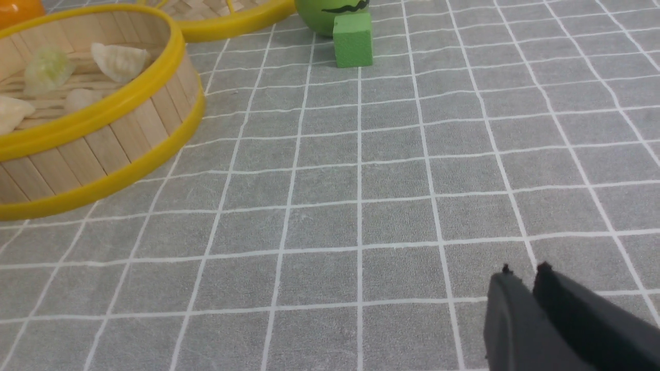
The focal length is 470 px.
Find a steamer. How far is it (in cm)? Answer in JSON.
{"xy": [98, 149], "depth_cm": 33.1}
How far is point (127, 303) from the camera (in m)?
0.277
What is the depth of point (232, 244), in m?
0.301
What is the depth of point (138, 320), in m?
0.268
